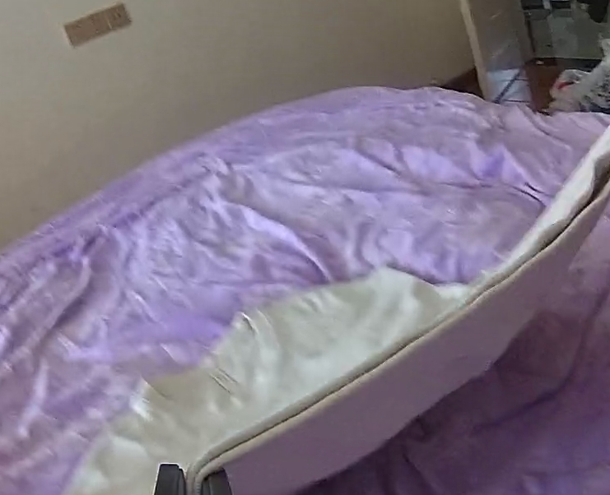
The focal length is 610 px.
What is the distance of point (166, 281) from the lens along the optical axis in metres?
0.908

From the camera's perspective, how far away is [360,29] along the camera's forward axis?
271.8 cm

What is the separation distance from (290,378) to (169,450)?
0.150 meters

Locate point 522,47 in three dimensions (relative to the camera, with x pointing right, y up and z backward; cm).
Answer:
(131.8, 120.8, -337.0)

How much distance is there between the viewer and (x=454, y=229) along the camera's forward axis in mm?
757

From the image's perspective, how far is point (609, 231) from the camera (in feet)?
2.266

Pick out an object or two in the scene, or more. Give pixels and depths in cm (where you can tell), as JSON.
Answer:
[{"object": "small white garment", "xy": [369, 361]}, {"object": "wall socket", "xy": [99, 25], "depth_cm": 202.1}, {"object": "purple bed cover", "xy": [30, 296], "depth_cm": 97.9}]

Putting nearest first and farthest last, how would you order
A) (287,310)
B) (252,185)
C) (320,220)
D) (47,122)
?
(287,310)
(320,220)
(252,185)
(47,122)

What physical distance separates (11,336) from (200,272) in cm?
30.9

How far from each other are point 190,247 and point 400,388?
851 millimetres

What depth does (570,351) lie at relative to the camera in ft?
1.657

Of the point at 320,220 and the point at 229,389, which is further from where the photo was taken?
the point at 320,220

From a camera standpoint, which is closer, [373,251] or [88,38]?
[373,251]

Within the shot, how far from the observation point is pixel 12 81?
186.4 centimetres

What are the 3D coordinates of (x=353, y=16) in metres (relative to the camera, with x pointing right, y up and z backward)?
(0.251, 1.066, -2.682)

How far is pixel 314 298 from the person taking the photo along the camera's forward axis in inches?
29.85

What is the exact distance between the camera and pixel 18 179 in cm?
191.5

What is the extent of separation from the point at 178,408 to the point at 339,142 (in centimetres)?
67.5
